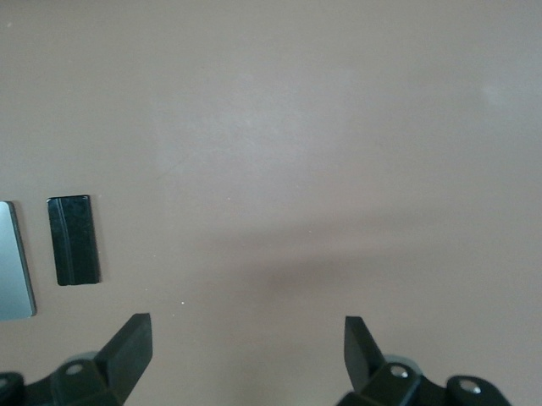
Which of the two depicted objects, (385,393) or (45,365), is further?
(45,365)

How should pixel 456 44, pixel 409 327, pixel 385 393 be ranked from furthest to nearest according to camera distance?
pixel 409 327
pixel 456 44
pixel 385 393

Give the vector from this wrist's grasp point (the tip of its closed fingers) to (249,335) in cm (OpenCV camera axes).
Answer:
(-3.2, 17.5, 42.2)

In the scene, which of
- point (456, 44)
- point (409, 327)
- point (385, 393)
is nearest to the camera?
point (385, 393)

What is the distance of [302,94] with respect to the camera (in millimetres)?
540

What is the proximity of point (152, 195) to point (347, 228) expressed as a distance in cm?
34.1

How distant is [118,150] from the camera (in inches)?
21.97

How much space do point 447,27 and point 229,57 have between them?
355 mm

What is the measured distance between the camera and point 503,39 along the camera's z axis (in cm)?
52.2

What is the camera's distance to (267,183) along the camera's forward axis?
21.91 inches

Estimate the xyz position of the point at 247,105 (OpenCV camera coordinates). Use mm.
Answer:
(-42, -165, 544)

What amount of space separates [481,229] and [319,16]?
0.447 metres

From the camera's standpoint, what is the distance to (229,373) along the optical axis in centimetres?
59.4

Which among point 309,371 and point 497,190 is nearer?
point 497,190

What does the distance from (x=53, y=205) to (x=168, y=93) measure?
282mm

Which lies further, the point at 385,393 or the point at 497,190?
the point at 497,190

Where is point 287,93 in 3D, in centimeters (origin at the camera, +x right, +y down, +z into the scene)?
(2.4, -18.3, 54.0)

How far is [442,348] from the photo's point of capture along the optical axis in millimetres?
578

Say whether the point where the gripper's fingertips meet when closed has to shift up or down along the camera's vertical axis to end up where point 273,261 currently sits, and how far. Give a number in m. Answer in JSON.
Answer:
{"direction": "down", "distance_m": 0.040}

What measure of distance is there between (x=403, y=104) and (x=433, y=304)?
0.348 m

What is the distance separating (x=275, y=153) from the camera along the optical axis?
0.551 meters

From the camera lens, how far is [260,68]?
53.7 cm

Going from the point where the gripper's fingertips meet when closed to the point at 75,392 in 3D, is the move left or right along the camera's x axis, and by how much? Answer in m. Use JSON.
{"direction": "left", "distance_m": 0.048}

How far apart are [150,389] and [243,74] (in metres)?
0.591

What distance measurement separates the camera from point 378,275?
1.862 feet

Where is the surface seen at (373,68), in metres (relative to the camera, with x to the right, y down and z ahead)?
(0.163, -0.223, 0.532)

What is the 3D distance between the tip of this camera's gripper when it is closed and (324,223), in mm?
410
